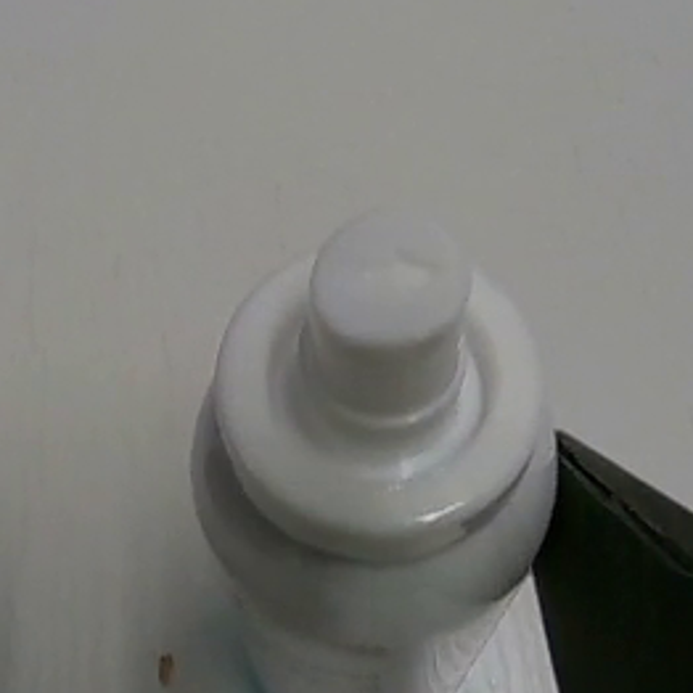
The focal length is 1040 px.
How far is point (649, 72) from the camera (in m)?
0.295
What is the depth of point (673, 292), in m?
0.261
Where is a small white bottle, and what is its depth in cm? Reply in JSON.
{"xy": [376, 443], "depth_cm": 10.5}
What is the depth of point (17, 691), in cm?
22.0
